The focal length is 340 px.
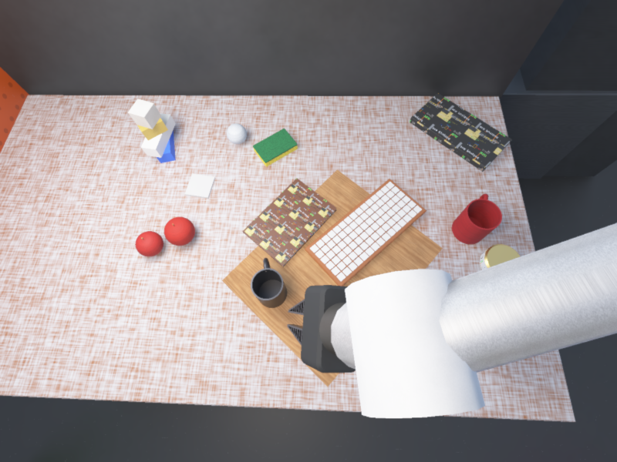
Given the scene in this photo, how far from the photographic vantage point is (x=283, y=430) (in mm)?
1502

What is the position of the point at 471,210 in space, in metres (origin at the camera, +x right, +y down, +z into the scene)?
(0.403, -0.050, 0.834)

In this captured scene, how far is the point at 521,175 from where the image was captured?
193.0 cm

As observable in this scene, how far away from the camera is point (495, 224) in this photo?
0.781 m

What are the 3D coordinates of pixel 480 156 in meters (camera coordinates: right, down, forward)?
(0.462, -0.201, 0.911)

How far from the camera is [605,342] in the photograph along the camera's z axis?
159.9 centimetres

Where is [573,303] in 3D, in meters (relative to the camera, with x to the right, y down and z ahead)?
(0.167, 0.046, 0.214)

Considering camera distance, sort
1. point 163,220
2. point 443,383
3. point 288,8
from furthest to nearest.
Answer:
point 163,220 → point 288,8 → point 443,383

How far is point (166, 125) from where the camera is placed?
92.8 cm

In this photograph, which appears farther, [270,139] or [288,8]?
[270,139]

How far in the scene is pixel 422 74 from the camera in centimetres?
96.0

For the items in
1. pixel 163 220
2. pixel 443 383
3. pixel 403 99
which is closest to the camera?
pixel 443 383

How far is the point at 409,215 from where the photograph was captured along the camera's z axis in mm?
854

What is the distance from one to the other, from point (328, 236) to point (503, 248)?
413 mm

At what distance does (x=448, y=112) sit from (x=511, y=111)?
2.356 feet

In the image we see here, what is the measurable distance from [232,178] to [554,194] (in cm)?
187.7

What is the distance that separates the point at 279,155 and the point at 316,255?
1.020 feet

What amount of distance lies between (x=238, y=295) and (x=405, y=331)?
62.4cm

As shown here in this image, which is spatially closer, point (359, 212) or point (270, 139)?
point (359, 212)

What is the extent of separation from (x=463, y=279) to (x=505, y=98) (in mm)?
1475

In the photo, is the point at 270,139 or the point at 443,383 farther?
the point at 270,139

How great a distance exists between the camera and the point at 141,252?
813mm

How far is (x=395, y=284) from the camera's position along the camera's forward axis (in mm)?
247
